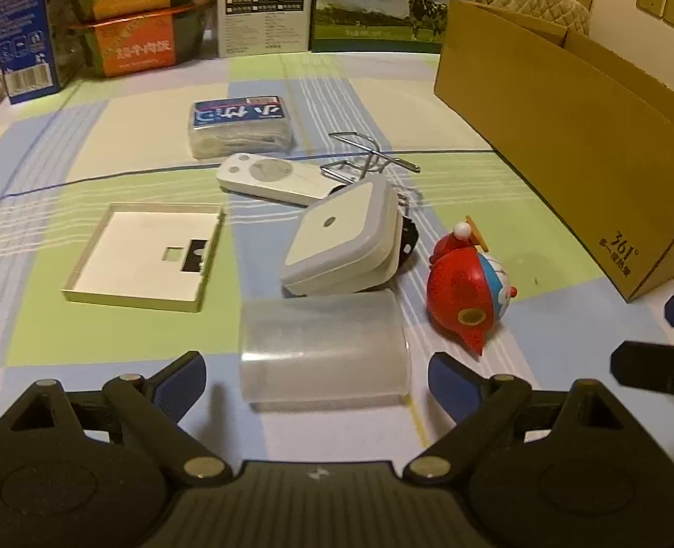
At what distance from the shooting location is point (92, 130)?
31.5 centimetres

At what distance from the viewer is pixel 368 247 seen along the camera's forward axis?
16.9 cm

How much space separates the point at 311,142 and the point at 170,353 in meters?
0.219

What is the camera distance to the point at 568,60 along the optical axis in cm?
22.5

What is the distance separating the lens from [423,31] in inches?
20.28

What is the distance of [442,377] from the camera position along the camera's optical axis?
0.423 feet

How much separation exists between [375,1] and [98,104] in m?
0.400

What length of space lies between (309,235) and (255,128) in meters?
0.135

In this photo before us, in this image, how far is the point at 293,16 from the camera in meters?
0.443

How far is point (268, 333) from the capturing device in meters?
0.161

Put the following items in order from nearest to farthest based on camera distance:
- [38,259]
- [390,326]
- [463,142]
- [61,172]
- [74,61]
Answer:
[390,326]
[38,259]
[61,172]
[463,142]
[74,61]

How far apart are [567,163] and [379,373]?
23.8 centimetres

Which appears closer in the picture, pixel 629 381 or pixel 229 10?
pixel 629 381

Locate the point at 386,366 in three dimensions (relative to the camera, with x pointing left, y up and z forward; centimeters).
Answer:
(-2.1, -3.9, 16.1)

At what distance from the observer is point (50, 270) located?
0.654ft

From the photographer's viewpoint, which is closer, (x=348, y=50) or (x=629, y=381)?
(x=629, y=381)

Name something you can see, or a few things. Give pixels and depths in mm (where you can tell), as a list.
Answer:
- translucent plastic cup (325, 349): 161 mm
- white remote (269, 178): 264 mm
- tissue pack (241, 126): 281 mm
- shallow white tray (145, 256): 217 mm
- wire rack (364, 152)
- red Doraemon toy (466, 287): 176 mm

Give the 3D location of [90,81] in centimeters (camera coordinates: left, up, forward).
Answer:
(33.1, 26.0, 39.5)
